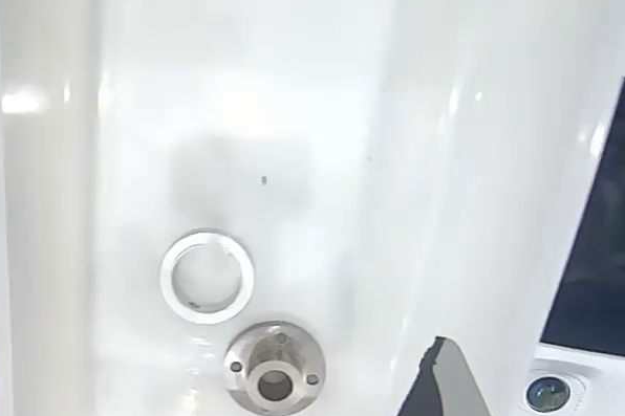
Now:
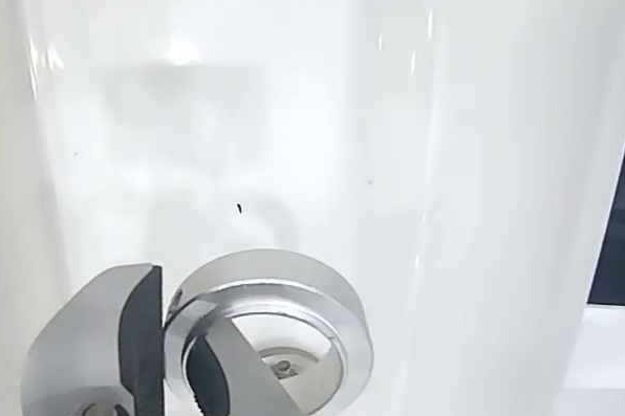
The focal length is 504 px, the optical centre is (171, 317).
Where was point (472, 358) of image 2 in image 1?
[464, 343]
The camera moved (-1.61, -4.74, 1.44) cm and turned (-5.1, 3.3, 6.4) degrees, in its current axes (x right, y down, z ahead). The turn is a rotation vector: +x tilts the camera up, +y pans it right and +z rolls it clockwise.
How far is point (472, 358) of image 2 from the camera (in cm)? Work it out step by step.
Same point in image 1: (464, 343)
Lens distortion: small
With the camera's turn undone = (464, 343) rotated by (5.1, -3.3, -6.4) degrees = (426, 268)
Parallax in y = 268 - 358 = -90 px
Pixels from centre = 268 - 317 = -49 px
Depth = (focal length * move down - pixels from centre * move ahead) / parallax = (504 * (-4.74) - (-49) * 1.44) / (-90) = (-2388.96 - (-70.56)) / (-90) = -2318.4 / (-90) = 25.8 cm
